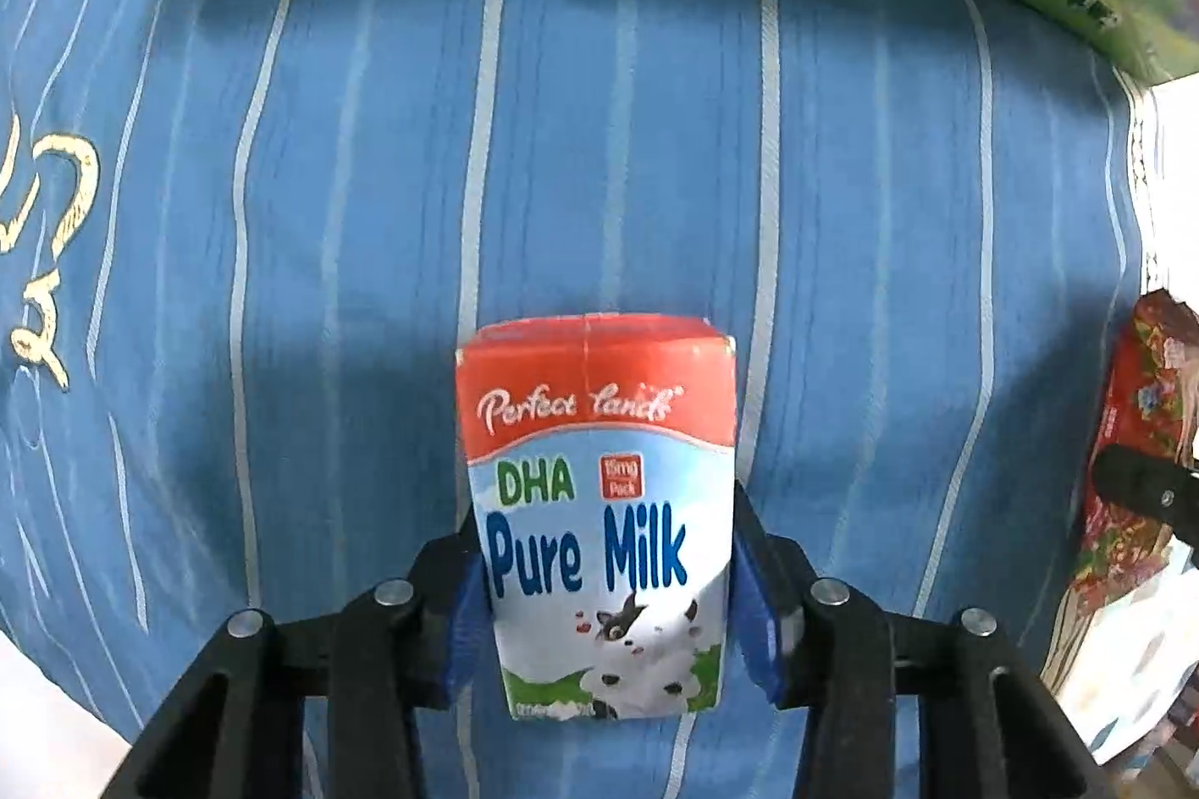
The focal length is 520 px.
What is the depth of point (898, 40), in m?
0.106
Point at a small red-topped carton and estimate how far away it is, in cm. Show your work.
Pixel: (599, 507)
Opposite edges: (475, 520), (731, 514)
Size in pixels = sqrt((731 - 475)**2 + (520 - 514)**2) = 256 px
Actual size ~ 4.5 cm
Distance from the camera = focal length * actual size / size in pixels = 520 * 4.5 / 256 = 9.1 cm
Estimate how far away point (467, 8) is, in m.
0.105
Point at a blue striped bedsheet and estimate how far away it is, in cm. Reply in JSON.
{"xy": [604, 161], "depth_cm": 11.0}
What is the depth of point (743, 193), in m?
0.111
